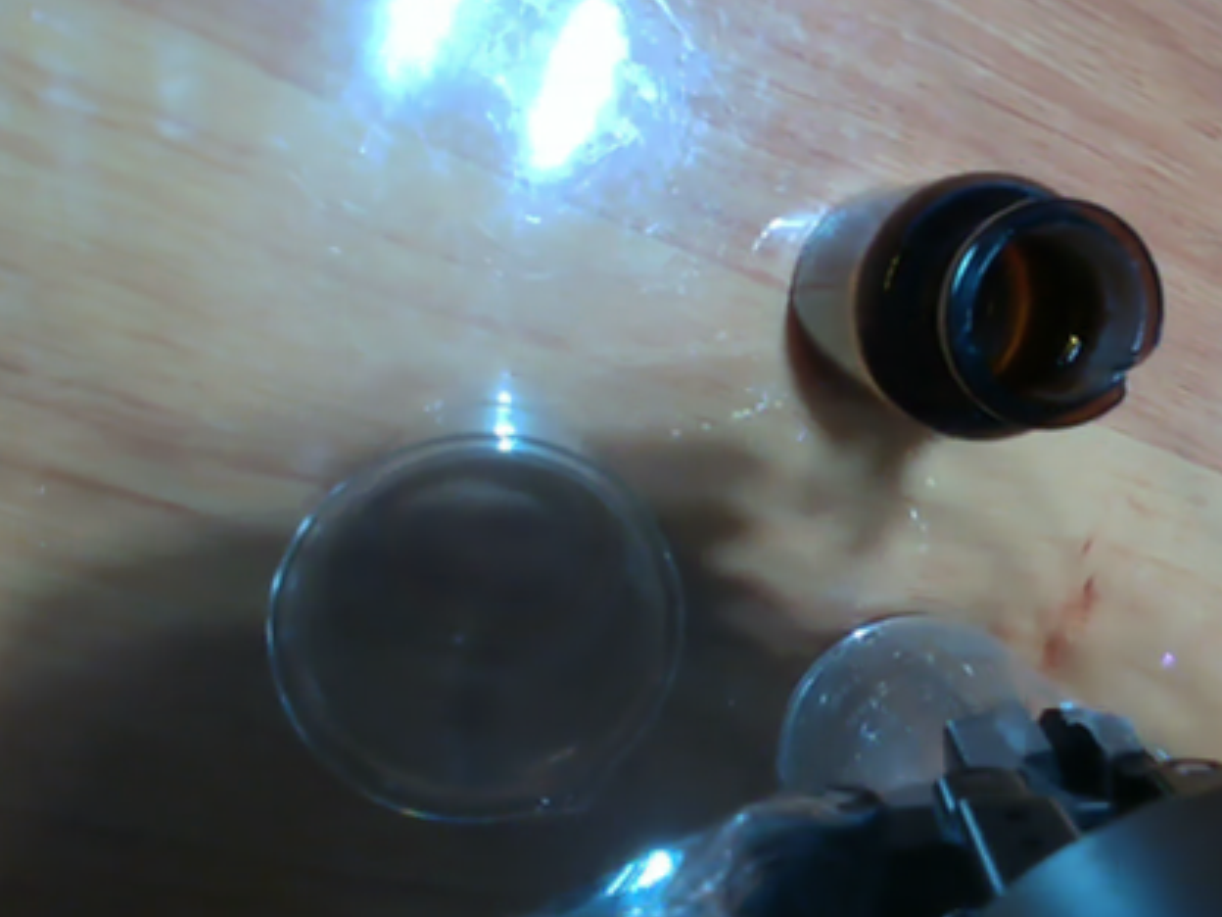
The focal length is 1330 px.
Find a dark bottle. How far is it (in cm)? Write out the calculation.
Pixel: (976, 292)
Edges: (932, 428), (1022, 180)
Size in the image = sqrt((1022 - 932)^2 + (428 - 180)^2) = 264 px
True size ≈ 5.2 cm
Distance = focal length * true size / size in the image = 1330 * 5.2 / 264 = 26.2 cm
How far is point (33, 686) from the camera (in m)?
0.31
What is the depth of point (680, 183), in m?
0.33
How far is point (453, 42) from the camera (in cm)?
30.9
